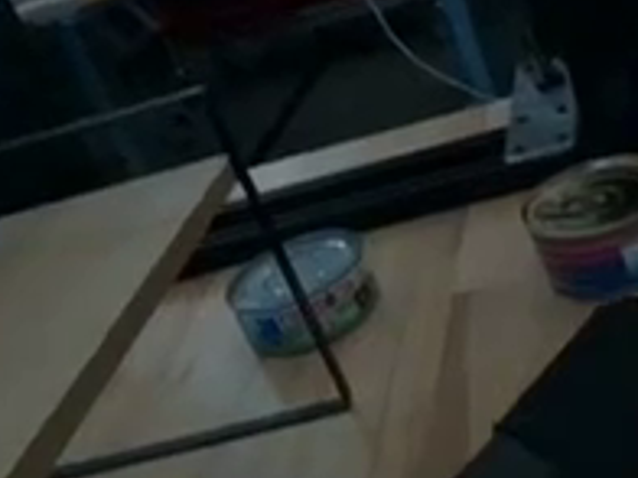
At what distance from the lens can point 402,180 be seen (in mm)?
748

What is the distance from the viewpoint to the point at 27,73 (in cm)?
158.5

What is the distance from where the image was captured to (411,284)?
639mm

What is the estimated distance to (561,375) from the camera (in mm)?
84

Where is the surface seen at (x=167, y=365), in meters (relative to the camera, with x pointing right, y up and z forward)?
(-0.085, -0.074, 0.672)

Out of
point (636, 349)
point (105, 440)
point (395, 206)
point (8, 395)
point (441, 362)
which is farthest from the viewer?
point (395, 206)

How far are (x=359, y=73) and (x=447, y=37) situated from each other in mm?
473

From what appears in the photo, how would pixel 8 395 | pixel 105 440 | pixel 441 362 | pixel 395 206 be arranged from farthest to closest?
pixel 395 206 > pixel 105 440 > pixel 441 362 > pixel 8 395

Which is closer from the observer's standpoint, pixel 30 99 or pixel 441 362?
pixel 441 362

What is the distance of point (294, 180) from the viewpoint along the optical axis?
2.715 feet

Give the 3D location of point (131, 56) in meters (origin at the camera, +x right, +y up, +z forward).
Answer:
(-0.590, 0.606, 3.684)

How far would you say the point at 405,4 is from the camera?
3.329 metres

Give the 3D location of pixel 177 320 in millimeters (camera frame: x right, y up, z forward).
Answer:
(-85, -51, 722)

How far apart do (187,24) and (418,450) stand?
3292 millimetres

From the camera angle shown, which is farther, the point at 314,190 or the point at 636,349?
the point at 314,190

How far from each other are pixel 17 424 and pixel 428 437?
0.697ft

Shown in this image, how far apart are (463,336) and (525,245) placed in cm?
9.0

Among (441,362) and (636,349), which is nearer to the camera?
(636,349)

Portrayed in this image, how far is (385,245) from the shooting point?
704mm

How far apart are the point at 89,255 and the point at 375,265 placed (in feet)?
0.869

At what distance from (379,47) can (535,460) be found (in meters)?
3.534

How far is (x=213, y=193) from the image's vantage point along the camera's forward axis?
0.473 meters

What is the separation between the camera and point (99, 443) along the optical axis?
0.620 metres
